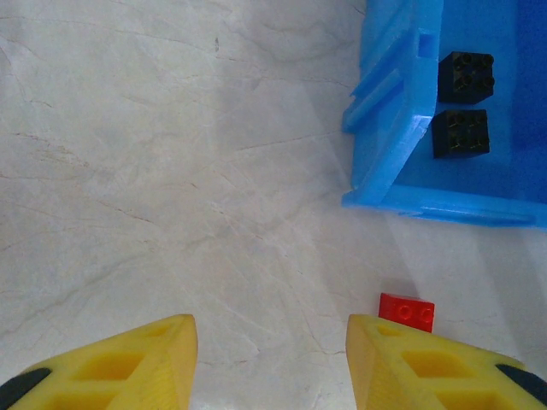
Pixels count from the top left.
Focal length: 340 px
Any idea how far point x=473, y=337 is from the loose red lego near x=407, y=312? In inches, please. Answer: Looks like 2.8 inches.
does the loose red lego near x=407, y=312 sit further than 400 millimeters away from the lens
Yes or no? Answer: No
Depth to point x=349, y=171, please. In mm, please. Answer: I'd say 253 millimeters.
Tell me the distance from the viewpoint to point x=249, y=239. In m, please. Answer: Around 0.242 meters.
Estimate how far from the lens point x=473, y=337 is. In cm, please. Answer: 25.2 centimeters, roughly.
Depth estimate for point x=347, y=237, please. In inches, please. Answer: Roughly 9.8 inches.
